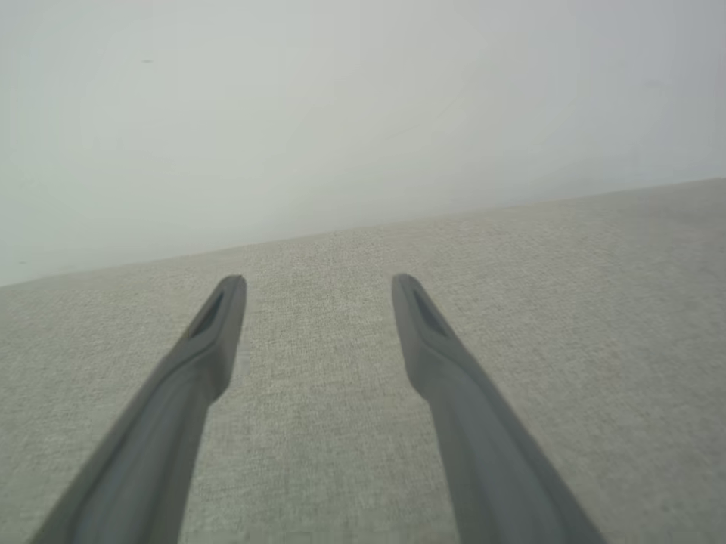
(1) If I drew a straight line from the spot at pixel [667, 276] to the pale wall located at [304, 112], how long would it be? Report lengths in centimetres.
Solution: The distance is about 40.0 centimetres.
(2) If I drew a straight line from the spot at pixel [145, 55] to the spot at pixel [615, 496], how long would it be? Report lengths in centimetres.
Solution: The distance is about 54.3 centimetres.
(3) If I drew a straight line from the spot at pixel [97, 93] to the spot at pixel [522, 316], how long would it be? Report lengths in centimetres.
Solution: The distance is about 51.2 centimetres.
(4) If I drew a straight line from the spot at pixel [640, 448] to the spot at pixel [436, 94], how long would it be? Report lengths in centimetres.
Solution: The distance is about 43.9 centimetres.
